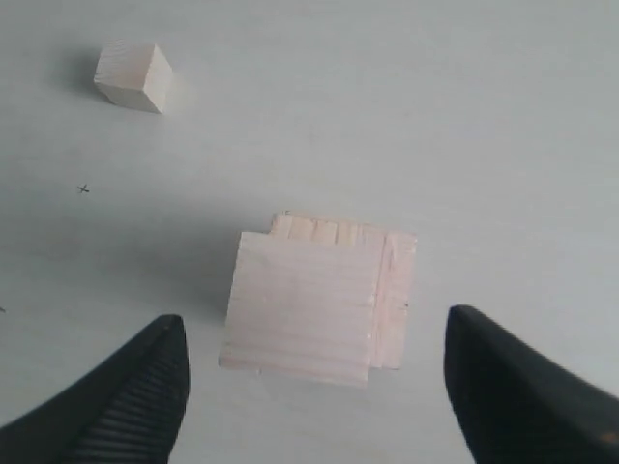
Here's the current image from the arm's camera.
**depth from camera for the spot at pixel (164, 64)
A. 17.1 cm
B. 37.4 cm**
B.

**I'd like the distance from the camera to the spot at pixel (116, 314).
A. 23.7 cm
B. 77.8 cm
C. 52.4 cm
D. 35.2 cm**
D.

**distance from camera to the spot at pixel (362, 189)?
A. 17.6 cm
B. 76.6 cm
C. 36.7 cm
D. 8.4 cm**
C.

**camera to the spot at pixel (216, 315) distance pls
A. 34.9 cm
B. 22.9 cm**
A.

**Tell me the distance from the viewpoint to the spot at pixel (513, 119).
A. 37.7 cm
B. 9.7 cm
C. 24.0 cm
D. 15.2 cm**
A.

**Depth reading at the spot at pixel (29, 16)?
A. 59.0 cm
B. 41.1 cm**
B.

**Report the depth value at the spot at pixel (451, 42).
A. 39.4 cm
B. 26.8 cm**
A.

